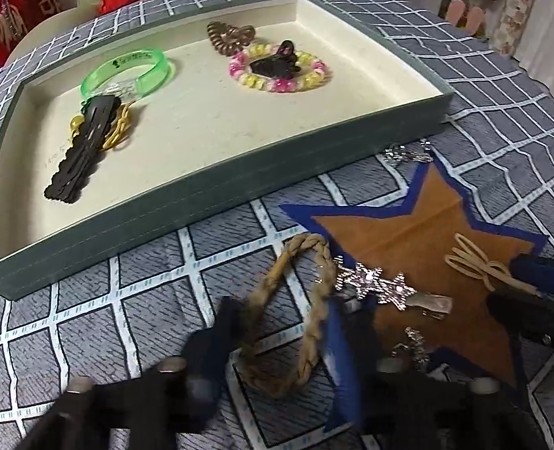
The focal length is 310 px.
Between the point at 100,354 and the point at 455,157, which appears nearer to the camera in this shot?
the point at 100,354

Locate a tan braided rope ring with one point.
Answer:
[319,310]

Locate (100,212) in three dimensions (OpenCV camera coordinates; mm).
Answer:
(-73, -5, 115)

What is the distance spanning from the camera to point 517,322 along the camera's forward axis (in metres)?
0.106

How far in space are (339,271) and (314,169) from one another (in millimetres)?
56

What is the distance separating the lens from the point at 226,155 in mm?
172

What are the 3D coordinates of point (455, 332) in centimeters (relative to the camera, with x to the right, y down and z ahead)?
(8.1, 4.9, 12.0)

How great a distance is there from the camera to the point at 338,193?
6.28 inches

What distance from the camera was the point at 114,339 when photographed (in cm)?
11.9

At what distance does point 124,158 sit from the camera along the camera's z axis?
0.570ft

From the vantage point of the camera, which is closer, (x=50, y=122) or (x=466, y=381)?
(x=466, y=381)

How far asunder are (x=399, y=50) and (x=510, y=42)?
6.982 ft

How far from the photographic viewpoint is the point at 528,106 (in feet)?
0.738

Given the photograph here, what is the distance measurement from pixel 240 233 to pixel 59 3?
1.733 meters

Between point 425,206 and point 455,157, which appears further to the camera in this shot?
point 455,157

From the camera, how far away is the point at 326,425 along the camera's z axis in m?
0.102

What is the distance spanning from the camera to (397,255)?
14.1 centimetres

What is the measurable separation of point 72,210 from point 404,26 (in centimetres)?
38.9
